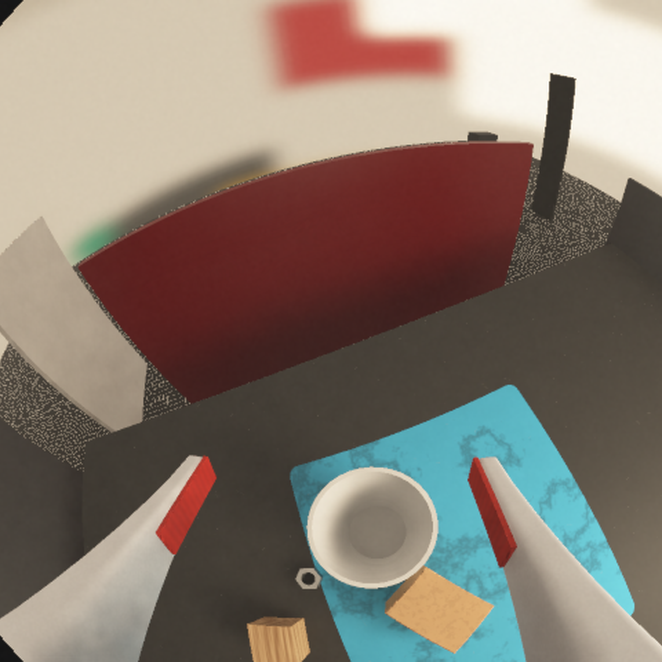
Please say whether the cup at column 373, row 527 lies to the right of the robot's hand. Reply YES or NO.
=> YES
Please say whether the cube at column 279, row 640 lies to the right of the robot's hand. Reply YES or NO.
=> NO
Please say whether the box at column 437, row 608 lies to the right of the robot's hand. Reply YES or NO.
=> YES
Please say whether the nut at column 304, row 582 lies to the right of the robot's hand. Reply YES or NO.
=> NO
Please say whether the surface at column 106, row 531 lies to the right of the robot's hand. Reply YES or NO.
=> NO
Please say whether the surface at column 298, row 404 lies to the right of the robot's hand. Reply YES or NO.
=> NO
